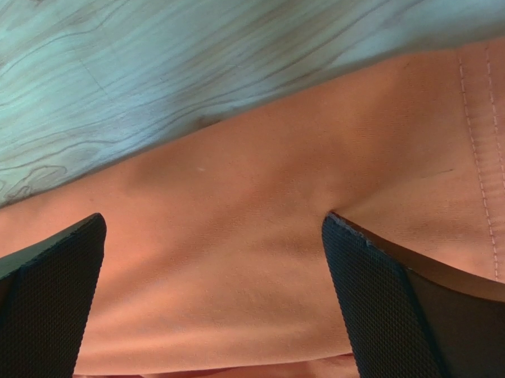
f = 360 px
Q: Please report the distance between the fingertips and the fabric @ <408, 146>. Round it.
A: 8 cm, roughly.
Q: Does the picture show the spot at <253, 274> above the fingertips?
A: No.
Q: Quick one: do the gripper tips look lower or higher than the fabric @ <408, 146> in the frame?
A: In the frame, the gripper tips appear lower than the fabric @ <408, 146>.
